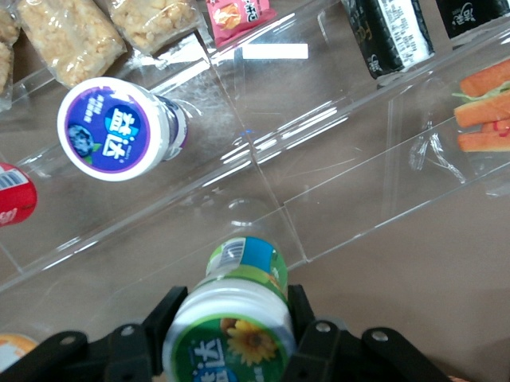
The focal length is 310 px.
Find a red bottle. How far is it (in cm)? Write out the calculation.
Pixel: (18, 192)
Edge pixels: (18, 169), (18, 222)
Span in pixels = 222 - 169 = 53 px
Physical span: about 4.2 cm
Depth = focal length * physical span / span in pixels = 310 * 4.2 / 53 = 24.6 cm
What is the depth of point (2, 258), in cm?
35.4
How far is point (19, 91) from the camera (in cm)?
31.2
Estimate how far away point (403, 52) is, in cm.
18.1
